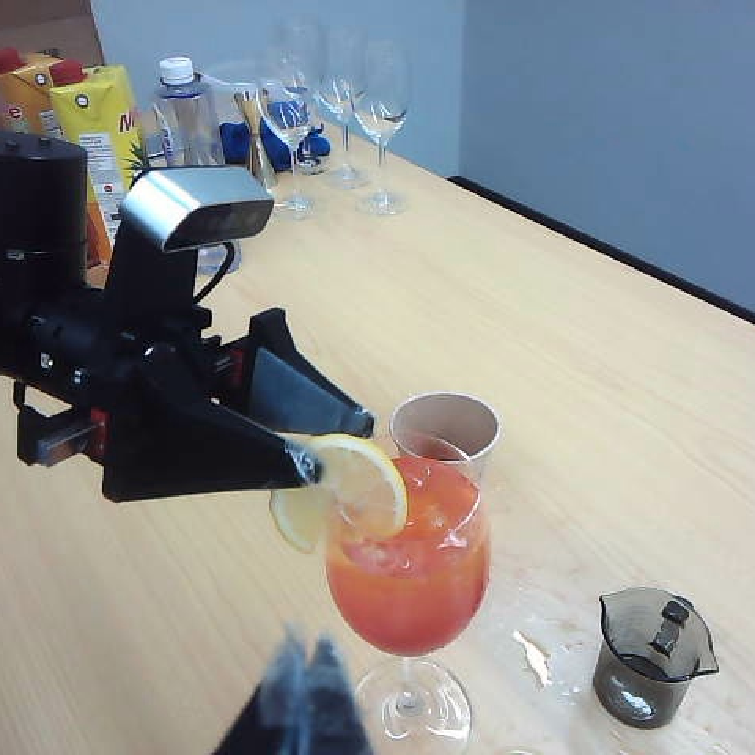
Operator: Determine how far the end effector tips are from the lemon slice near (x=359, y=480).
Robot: ~8 inches
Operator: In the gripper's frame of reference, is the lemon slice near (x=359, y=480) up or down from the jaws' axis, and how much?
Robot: down: 4 inches
